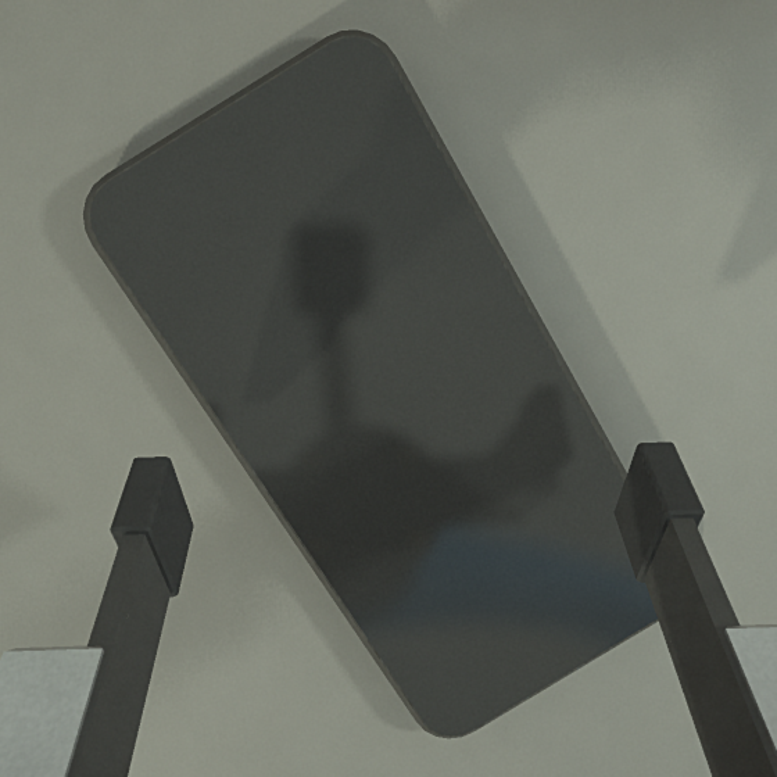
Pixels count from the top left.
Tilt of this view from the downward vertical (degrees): 11 degrees
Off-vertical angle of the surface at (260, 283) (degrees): 90 degrees
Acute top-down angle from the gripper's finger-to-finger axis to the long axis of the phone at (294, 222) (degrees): 60 degrees
